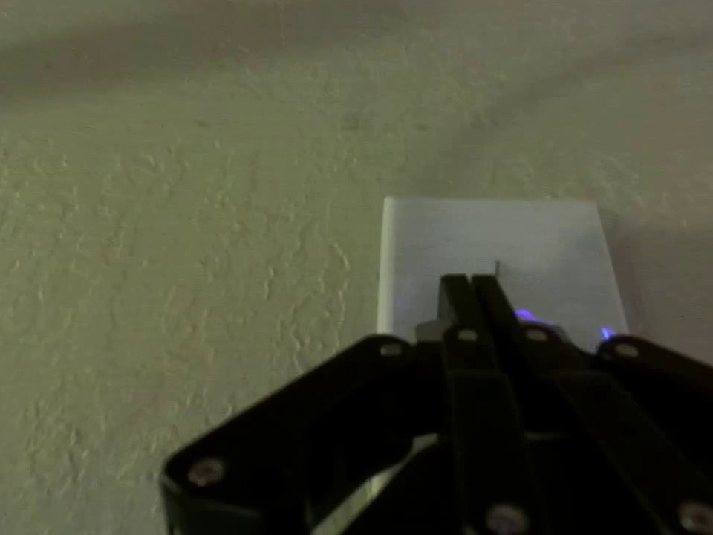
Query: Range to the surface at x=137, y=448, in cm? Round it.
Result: 17 cm
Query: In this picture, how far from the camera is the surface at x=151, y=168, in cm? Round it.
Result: 23 cm
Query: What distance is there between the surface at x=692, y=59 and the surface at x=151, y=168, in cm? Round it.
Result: 25 cm
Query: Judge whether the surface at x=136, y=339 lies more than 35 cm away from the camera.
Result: no
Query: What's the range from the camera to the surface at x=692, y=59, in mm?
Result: 248 mm
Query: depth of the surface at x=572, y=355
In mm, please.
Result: 119 mm
